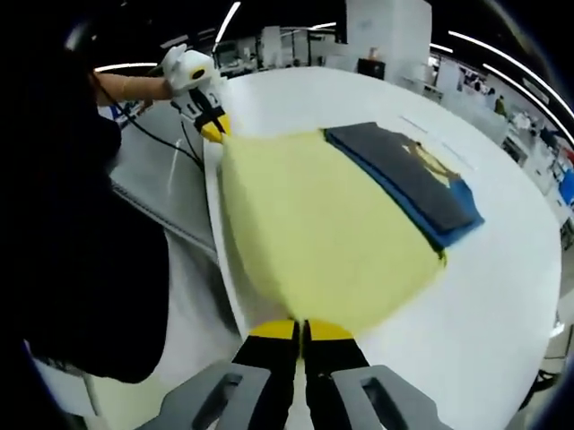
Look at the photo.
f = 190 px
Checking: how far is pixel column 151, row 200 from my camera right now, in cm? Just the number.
17.0
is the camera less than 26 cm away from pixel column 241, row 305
yes
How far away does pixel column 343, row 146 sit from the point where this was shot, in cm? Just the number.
32.0
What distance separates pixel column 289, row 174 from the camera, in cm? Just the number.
26.3
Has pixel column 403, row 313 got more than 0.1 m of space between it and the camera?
yes
